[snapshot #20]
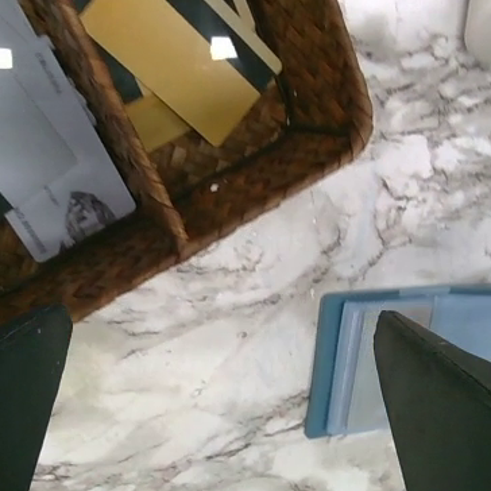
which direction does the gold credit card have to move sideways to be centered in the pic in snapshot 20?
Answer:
right
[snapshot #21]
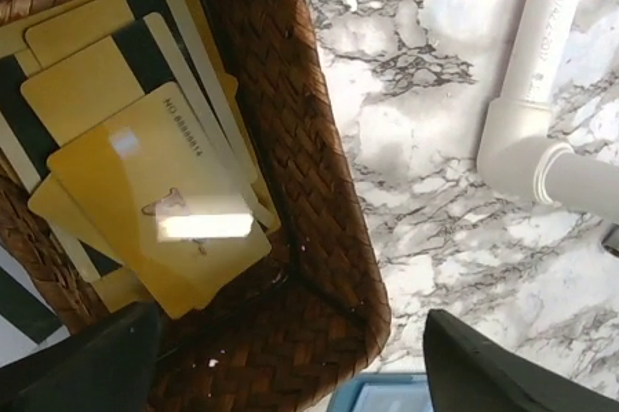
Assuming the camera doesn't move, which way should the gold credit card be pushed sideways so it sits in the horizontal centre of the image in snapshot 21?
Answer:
right
